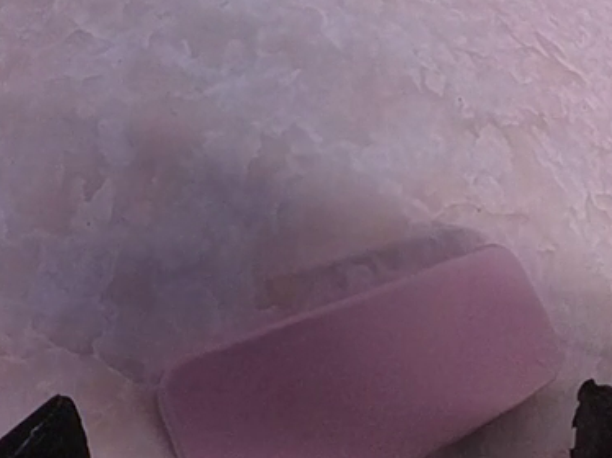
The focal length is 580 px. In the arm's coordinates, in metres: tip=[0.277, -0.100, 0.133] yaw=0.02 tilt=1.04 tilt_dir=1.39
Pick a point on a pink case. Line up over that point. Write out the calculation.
Pink case: at (298, 414)
Going straight down, the gripper lands at: (235, 446)
Error right in the picture ≈ 0.021 m
Error up in the picture ≈ 0.012 m
Picture right, in the arm's axes = (cos(yaw), sin(yaw)) = (cos(0.02), sin(0.02)) = (1.000, 0.020)
Picture up, in the arm's axes = (-sin(yaw), cos(yaw)) = (-0.020, 1.000)
Move = error right × picture right + error up × picture up = 0.021 × (1.000, 0.020) + 0.012 × (-0.020, 1.000) = (0.021, 0.012) m
Target = tip + move = (0.277, -0.100) + (0.021, 0.012) = (0.298, -0.088) m
Distance to move = √(0.021² + 0.012²) = 0.024 m
Already lined up (within 0.02 m)? 0.024 ≥ 0.02, so no
